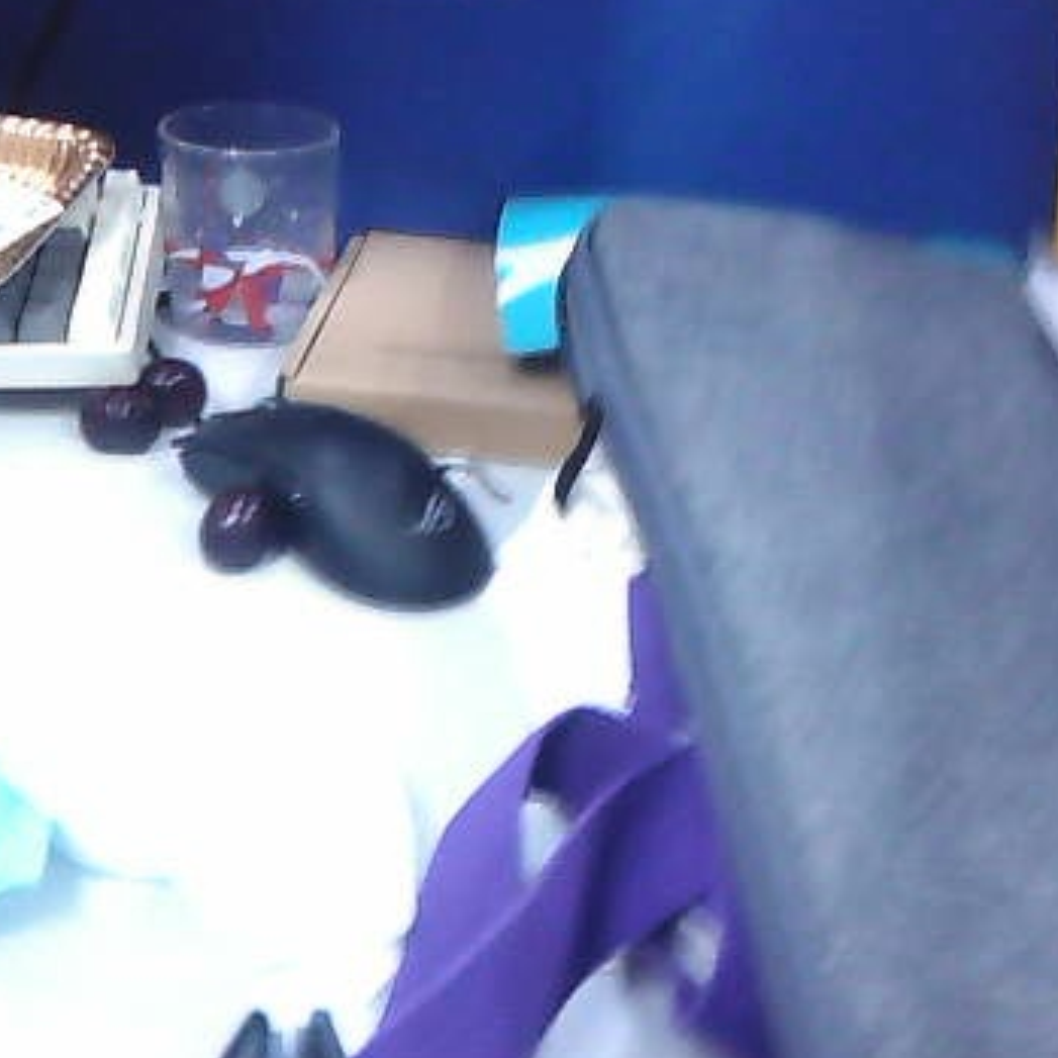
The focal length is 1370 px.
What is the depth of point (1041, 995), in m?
0.225
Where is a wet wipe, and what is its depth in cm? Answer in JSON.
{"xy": [241, 829], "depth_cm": 34.5}
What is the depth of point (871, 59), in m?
0.605
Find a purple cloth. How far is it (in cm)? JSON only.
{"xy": [550, 898], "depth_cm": 26.6}
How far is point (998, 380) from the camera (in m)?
0.383
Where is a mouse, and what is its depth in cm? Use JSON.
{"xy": [353, 510], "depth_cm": 44.3}
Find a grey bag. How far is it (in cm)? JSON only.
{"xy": [883, 680], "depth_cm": 28.1}
